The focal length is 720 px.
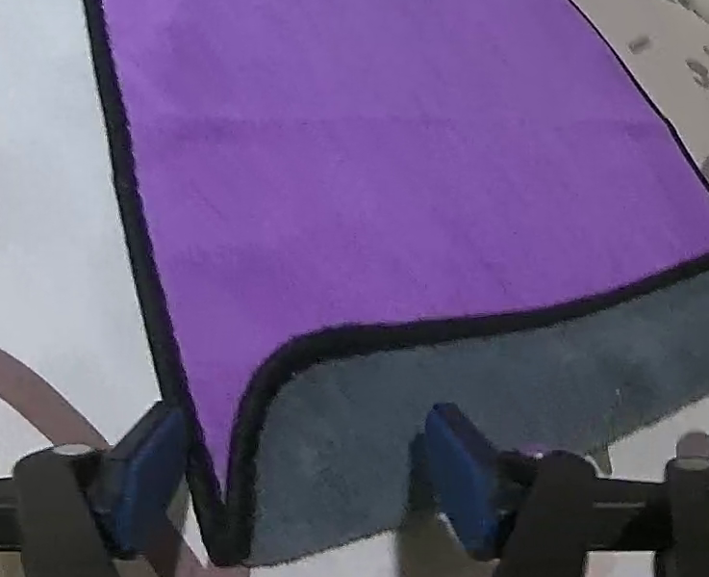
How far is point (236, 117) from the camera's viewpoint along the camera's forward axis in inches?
9.71

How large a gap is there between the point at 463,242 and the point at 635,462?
10.1 cm

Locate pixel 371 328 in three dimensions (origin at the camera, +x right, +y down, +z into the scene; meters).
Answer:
(0.005, 0.011, 0.200)

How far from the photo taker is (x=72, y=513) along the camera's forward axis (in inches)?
3.31

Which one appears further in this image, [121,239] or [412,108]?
[412,108]

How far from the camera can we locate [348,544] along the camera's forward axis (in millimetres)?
186

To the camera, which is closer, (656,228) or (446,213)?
(446,213)

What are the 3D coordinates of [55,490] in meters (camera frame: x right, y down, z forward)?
(-0.040, 0.028, 0.090)

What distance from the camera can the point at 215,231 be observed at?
0.217 meters

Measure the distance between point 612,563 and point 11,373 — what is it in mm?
189

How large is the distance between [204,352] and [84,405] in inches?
1.43

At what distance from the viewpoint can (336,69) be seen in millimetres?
282

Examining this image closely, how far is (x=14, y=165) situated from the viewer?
209 millimetres

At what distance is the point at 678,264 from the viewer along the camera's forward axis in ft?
0.941

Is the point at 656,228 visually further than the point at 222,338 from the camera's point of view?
Yes

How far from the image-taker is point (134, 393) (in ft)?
0.612

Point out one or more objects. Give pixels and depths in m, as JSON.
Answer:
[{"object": "purple towel", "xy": [366, 88], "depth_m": 0.283}]

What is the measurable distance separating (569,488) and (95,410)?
130mm
